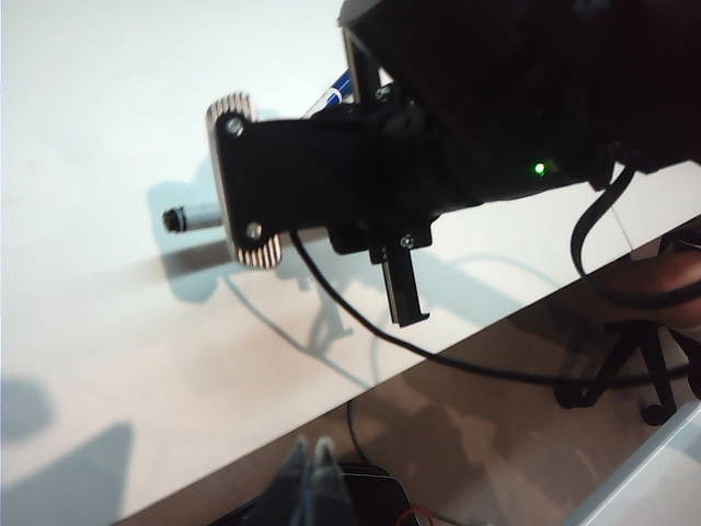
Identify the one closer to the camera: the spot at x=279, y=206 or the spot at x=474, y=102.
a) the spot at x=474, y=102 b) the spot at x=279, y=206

a

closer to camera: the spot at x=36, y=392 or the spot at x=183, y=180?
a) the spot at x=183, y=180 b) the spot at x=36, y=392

b

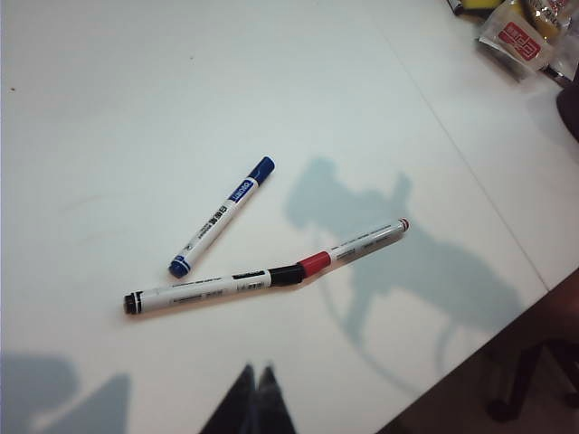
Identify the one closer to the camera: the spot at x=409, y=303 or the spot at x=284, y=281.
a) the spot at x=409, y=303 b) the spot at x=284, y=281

b

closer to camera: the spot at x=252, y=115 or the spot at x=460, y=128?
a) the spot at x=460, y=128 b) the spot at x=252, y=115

b

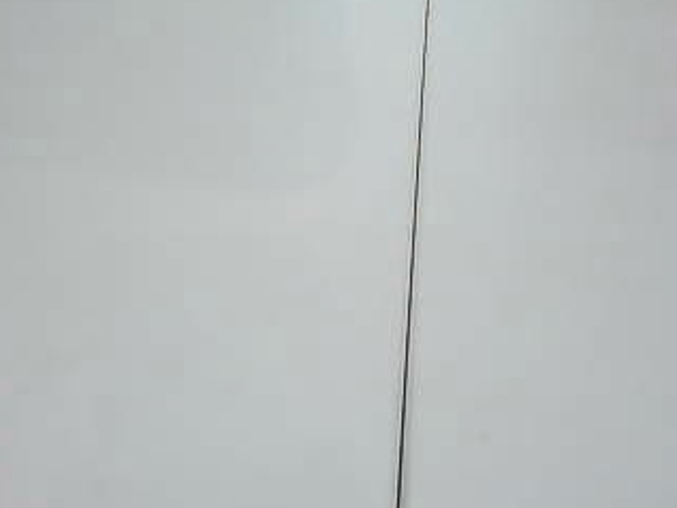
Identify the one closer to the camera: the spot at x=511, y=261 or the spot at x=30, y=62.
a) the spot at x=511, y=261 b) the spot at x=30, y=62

a

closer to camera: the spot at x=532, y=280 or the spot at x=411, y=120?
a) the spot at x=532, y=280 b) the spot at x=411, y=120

a

